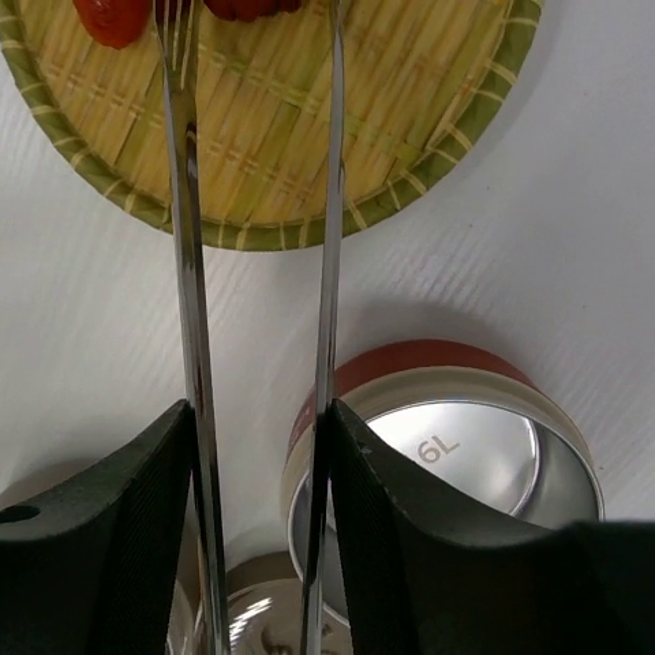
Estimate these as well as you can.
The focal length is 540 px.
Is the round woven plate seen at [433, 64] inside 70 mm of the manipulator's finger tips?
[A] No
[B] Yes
A
